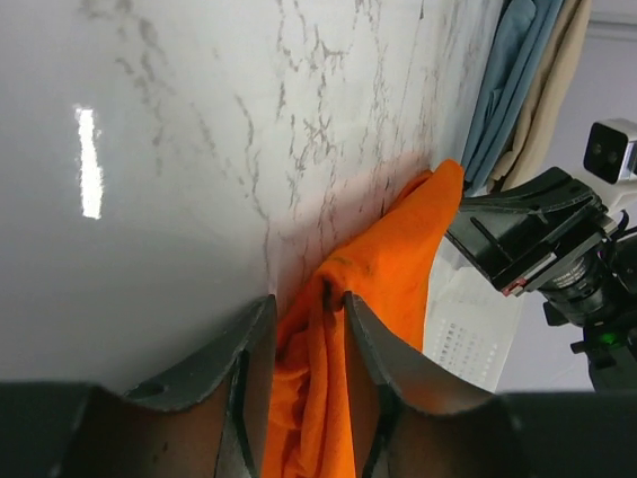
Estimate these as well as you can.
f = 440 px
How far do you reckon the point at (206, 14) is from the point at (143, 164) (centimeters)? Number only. 3.3
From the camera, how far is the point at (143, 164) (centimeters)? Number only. 8.7
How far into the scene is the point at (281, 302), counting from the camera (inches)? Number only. 6.4
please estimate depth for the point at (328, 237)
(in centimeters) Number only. 18.8
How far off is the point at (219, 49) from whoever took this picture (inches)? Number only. 3.8
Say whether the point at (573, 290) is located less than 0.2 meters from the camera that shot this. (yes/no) No
